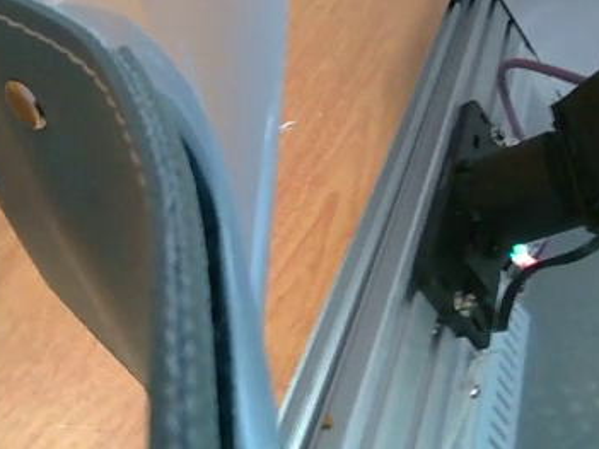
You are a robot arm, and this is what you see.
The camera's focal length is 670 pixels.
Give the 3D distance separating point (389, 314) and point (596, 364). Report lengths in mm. 273
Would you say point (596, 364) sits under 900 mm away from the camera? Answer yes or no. yes
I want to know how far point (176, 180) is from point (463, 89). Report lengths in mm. 486
